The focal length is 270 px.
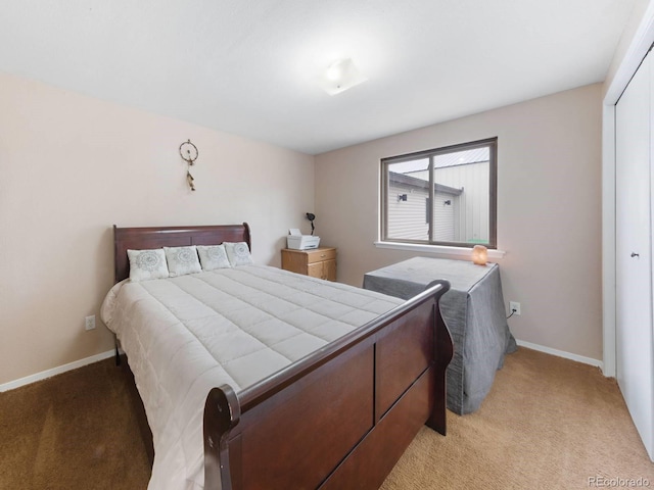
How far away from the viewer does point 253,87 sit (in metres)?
2.21

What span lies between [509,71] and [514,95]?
47cm

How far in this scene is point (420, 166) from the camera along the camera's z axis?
339 cm

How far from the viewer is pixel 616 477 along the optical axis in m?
1.28

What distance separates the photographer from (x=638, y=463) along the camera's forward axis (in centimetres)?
134

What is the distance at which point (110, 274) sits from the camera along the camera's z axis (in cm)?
250

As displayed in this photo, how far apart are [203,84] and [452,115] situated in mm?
2391

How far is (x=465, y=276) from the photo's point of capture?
2160 millimetres

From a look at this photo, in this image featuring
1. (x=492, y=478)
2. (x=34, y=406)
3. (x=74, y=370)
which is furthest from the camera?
(x=74, y=370)

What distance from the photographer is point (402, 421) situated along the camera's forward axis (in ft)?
4.23

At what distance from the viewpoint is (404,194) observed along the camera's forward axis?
12.0 feet

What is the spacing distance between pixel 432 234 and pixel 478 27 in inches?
82.1

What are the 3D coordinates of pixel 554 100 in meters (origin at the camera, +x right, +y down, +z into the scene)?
(1.97, -1.25, 2.32)

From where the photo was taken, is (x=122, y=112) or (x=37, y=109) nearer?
(x=37, y=109)

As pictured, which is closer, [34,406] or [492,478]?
[492,478]

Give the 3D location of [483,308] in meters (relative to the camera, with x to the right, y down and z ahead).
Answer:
(1.14, 0.47, 1.95)

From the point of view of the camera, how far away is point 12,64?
187 cm

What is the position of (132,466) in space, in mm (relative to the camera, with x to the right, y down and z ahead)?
(-1003, 1140, 1378)

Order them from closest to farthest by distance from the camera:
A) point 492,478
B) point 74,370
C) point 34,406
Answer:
point 492,478 → point 34,406 → point 74,370

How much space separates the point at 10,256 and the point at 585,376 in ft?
14.7

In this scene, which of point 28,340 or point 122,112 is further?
point 122,112

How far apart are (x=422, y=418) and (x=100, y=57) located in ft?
9.96

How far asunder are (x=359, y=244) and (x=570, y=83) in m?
2.62
